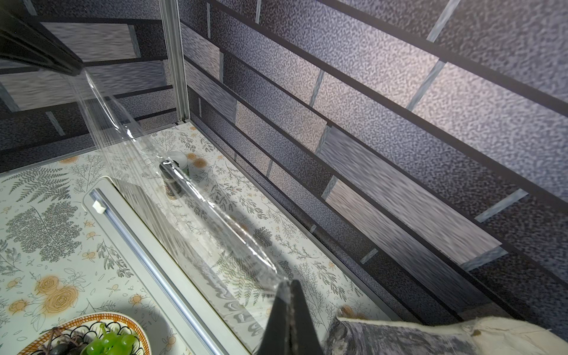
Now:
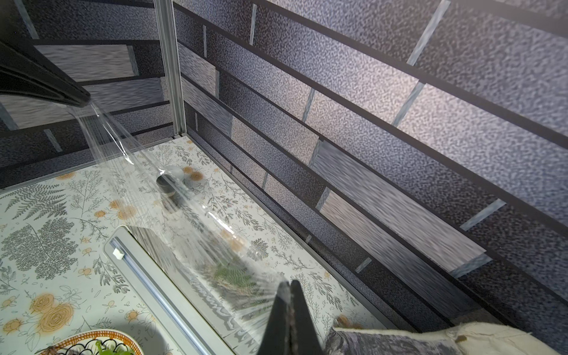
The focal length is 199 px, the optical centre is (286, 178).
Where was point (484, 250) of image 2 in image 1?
[499, 243]
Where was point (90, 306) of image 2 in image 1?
[94, 289]
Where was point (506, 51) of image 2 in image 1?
[542, 23]
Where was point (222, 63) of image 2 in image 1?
[226, 44]
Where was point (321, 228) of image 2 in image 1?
[327, 217]
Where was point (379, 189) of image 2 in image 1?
[390, 177]
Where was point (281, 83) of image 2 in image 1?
[288, 65]
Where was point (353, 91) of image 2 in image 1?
[366, 72]
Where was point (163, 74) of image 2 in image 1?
[166, 57]
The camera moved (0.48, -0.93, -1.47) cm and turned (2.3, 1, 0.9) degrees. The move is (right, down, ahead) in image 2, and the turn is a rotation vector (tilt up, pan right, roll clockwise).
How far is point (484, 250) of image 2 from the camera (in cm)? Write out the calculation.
Same point in image 1: (499, 243)
Lens distortion: small
With the camera's turn undone = (499, 243) rotated by (-2.3, -1, -0.9) degrees = (496, 247)
Parallax in x = 496 - 484 = 12 px
Pixels from centre = 496 - 286 = 210 px
Depth = (focal length * move right - pixels from centre * move ahead) / parallax = (199 * 0.48 - 210 * (-1.47)) / 12 = (95.52 - (-308.7)) / 12 = 404.22 / 12 = 33.7 cm
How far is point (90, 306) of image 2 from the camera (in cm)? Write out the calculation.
Same point in image 1: (94, 289)
Lens distortion: small, but non-square pixels can throw off triangulation
Depth by eye ≈ 38.2 cm
